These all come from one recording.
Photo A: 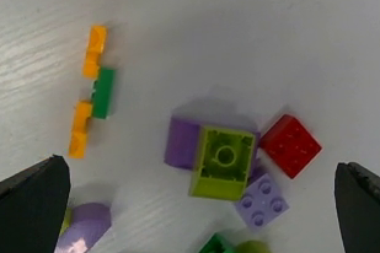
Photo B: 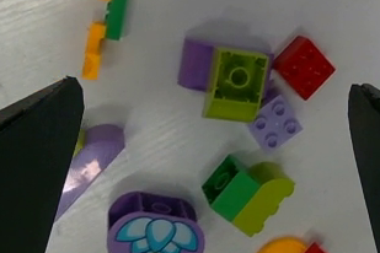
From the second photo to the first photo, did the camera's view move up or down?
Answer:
up
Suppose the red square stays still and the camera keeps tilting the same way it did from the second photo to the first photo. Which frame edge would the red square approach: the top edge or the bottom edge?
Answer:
the bottom edge
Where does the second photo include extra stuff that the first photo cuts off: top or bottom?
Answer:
bottom
